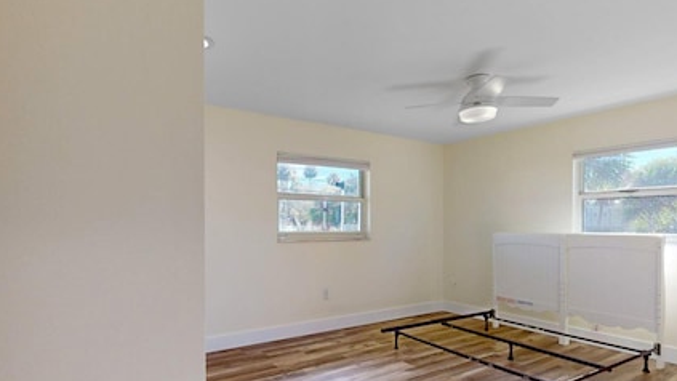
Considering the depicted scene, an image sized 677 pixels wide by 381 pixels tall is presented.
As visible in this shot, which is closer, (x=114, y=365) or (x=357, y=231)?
(x=114, y=365)

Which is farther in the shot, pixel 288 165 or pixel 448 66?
pixel 288 165

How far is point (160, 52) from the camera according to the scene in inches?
34.2

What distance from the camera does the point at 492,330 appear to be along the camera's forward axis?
427 centimetres

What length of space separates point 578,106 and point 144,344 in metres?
4.18

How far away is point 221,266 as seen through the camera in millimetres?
3433

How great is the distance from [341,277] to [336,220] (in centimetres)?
66

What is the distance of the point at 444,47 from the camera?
8.37 feet

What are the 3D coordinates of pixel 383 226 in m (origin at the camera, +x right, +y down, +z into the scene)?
(0.50, 0.47, 4.77)

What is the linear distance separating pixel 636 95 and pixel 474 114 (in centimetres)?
161

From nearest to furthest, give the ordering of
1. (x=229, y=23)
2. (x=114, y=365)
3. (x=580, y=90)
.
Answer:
(x=114, y=365)
(x=229, y=23)
(x=580, y=90)

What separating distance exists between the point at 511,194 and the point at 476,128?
0.86 metres

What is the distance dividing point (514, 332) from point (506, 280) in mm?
542

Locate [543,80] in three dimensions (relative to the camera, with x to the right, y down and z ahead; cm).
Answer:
(148, -79, 318)

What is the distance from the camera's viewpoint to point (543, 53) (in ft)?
8.90

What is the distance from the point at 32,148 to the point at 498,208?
4.81 metres

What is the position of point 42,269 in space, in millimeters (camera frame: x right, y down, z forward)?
(-606, 161, 696)

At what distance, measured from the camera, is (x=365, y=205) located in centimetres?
467

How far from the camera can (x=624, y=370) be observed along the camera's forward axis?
3283 mm

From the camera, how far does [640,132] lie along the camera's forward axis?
3842 mm

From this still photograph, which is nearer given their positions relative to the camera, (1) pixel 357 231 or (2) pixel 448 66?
(2) pixel 448 66

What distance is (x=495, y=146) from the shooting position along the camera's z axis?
16.1 ft

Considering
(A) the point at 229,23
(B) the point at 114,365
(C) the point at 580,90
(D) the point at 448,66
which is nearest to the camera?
(B) the point at 114,365
